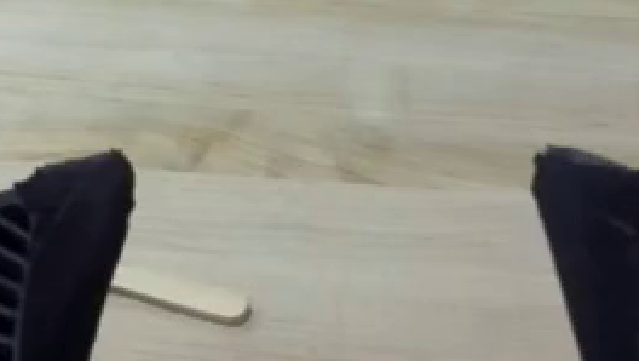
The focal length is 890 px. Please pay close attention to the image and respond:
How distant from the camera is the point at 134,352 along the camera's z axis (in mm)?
339

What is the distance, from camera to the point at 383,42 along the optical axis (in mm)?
479

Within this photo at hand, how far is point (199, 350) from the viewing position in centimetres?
34.0

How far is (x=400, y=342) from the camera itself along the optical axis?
0.343 meters

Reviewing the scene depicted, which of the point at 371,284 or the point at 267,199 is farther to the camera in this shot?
the point at 267,199

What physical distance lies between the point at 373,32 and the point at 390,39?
0.038 ft

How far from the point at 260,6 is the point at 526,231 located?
211 millimetres

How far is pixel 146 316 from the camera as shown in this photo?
351mm

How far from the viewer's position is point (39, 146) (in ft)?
1.377

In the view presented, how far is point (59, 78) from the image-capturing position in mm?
456

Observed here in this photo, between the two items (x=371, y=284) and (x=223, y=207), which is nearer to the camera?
(x=371, y=284)

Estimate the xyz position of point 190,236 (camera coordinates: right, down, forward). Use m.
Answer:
(-0.055, 0.023, 0.380)

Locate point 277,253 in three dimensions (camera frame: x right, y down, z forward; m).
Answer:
(-0.018, 0.030, 0.374)

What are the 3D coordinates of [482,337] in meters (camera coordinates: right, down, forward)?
(0.062, 0.060, 0.344)

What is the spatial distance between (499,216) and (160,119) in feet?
0.552

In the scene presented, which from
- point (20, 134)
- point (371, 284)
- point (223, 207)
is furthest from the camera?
point (20, 134)

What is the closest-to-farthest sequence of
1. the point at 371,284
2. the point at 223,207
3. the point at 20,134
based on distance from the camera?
the point at 371,284
the point at 223,207
the point at 20,134

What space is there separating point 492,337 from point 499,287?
0.082 ft

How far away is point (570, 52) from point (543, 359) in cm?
19.9

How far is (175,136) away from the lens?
1.390 feet

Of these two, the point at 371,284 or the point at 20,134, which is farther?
the point at 20,134

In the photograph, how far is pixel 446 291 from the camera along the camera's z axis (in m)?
0.359
